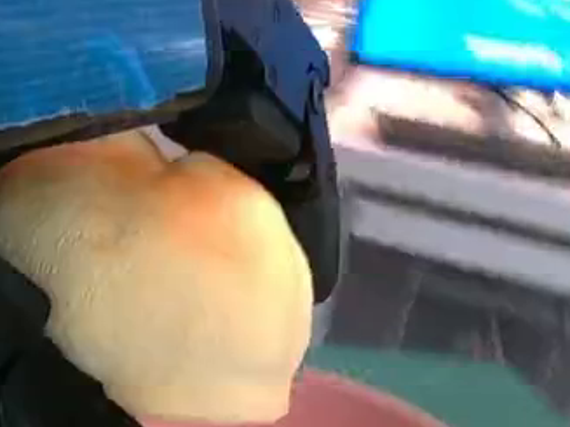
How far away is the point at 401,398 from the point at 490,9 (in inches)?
31.30

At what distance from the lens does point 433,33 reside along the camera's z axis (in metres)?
1.116

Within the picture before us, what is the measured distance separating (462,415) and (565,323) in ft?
2.654

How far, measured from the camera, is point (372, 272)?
123.0cm

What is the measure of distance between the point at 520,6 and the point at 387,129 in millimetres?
270

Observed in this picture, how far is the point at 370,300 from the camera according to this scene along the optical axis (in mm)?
1242

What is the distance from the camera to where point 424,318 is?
1244 millimetres

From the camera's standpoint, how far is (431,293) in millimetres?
1229

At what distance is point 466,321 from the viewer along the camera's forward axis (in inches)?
48.52

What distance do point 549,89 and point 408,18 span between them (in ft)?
0.810

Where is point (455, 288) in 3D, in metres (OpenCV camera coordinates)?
(0.293, 0.130, 1.219)

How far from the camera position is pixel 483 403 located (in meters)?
0.501

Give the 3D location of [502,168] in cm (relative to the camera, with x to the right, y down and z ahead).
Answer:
(32.6, -6.8, 106.8)

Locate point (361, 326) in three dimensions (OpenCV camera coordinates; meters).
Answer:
(0.136, 0.205, 1.256)

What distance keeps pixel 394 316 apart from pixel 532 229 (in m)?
0.315

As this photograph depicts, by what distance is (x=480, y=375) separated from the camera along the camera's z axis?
1.783 feet

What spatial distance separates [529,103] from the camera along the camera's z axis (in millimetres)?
1205
